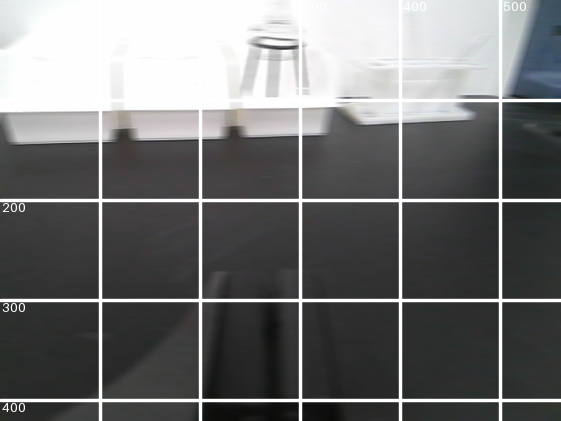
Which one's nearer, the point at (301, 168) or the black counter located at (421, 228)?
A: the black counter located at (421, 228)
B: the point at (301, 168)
A
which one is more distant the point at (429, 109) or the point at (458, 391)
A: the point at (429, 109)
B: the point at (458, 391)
A
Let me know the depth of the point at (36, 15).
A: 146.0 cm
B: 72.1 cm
B
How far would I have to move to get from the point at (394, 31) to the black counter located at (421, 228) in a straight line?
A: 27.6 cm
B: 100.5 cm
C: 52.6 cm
C
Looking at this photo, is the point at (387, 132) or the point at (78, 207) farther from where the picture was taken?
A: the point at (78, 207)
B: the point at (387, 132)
B
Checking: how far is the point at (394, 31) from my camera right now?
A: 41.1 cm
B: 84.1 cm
B
